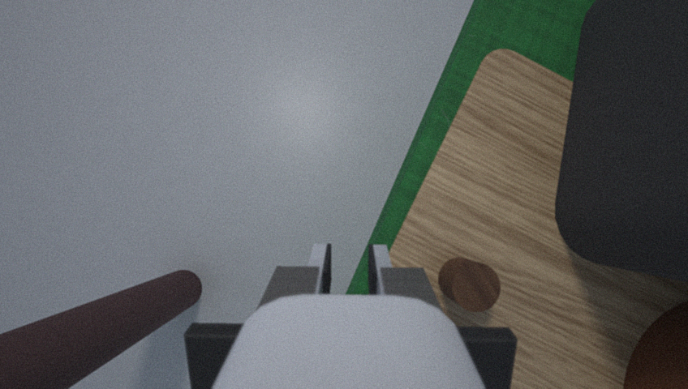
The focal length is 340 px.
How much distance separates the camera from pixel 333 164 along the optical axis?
834mm

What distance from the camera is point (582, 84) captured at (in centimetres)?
18.7

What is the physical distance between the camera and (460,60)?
194 mm

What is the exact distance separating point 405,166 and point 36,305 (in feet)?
3.171

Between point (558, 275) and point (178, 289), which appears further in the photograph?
point (178, 289)

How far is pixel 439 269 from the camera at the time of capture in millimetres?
184

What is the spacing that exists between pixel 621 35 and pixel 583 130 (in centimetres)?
4.7

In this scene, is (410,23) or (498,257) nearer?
(498,257)

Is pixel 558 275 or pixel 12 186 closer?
pixel 558 275

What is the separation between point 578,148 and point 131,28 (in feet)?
3.230

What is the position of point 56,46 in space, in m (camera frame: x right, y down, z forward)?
(-0.685, -0.353, 0.815)

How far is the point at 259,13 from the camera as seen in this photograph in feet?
2.785

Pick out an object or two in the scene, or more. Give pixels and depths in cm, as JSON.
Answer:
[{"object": "cylinder", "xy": [469, 284], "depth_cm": 16.4}]

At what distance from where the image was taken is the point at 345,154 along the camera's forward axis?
2.747 ft

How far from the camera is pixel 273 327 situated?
0.075m

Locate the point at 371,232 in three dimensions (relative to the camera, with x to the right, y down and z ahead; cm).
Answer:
(6.6, 9.1, 82.8)

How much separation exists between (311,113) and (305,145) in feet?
0.268

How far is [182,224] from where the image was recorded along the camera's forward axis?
2.636 ft
